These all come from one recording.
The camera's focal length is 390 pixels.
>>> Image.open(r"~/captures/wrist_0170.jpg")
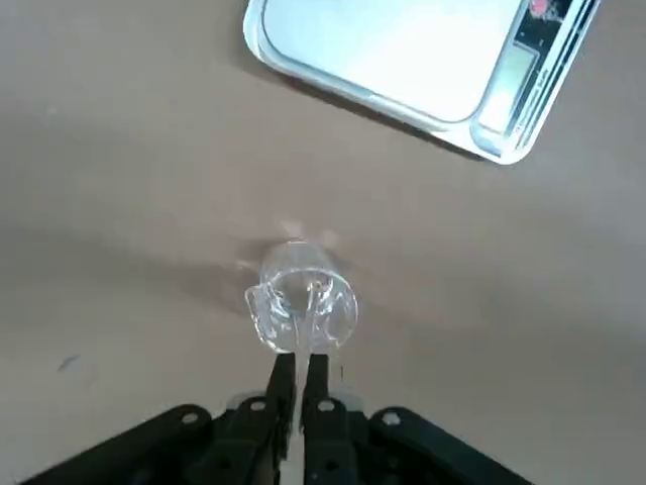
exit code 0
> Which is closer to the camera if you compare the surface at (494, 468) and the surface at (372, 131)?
surface at (494, 468)
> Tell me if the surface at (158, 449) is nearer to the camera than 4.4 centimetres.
Nope
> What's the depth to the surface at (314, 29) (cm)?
21.6
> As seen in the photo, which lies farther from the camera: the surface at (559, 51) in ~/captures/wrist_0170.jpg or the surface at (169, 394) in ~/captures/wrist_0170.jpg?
surface at (169, 394) in ~/captures/wrist_0170.jpg
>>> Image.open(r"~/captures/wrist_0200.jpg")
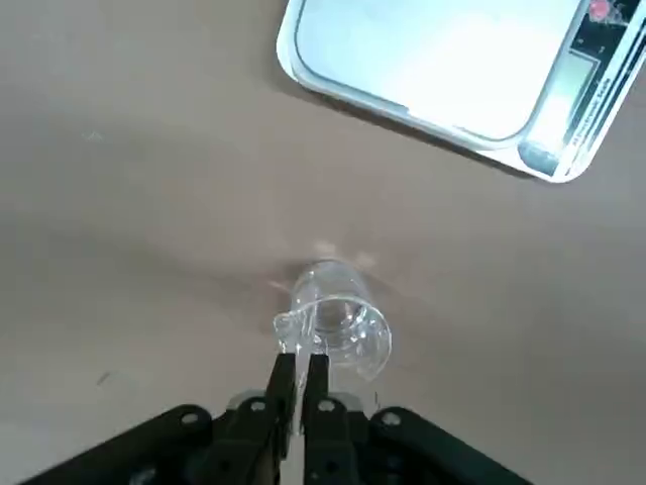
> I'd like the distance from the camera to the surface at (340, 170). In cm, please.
25.7
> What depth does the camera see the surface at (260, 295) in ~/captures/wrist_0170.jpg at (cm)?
22.7
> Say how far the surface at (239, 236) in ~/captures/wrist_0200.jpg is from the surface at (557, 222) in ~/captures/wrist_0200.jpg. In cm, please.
22.0
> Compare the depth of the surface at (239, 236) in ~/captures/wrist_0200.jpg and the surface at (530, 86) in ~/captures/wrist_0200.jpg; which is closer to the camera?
surface at (530, 86) in ~/captures/wrist_0200.jpg
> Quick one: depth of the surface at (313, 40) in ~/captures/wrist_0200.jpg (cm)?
20.5
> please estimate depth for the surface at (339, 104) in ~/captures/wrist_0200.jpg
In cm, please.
24.7
